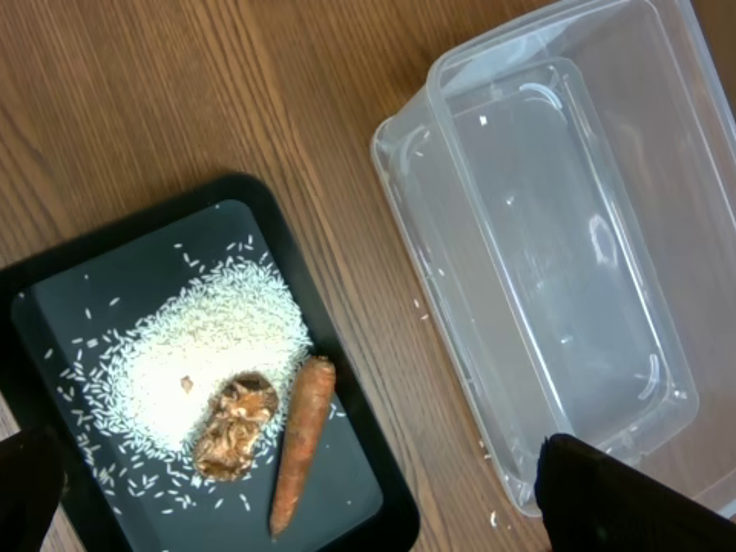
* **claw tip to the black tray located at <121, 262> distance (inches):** 10.2
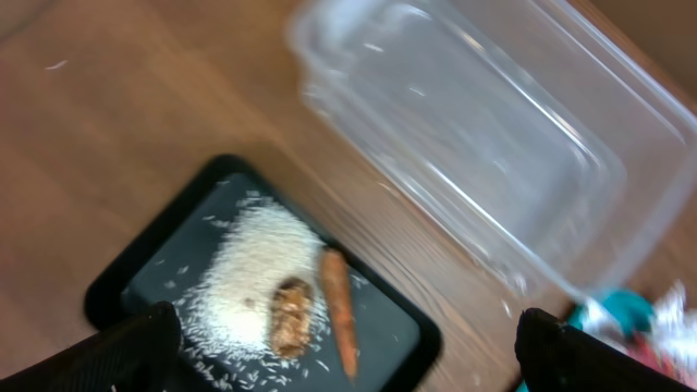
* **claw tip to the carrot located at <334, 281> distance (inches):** 9.2
